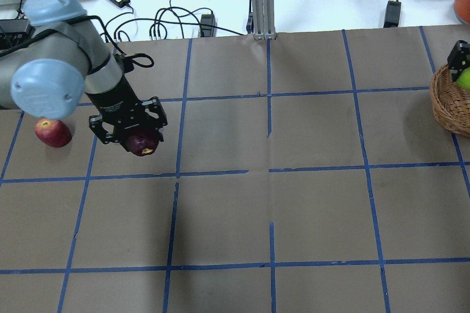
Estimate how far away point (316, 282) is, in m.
0.77
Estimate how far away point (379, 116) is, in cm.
93.8
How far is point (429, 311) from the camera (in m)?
0.73
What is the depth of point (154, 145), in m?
0.72
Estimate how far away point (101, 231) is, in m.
0.84
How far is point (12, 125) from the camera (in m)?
0.99
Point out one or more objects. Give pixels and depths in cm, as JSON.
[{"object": "aluminium frame post", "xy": [263, 11], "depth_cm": 97.2}]
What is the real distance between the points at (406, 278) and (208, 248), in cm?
45.2
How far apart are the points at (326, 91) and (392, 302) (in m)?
0.57
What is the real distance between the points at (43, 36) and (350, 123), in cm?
71.4
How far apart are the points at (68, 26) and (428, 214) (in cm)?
80.1
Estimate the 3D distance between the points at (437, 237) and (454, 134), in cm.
28.6
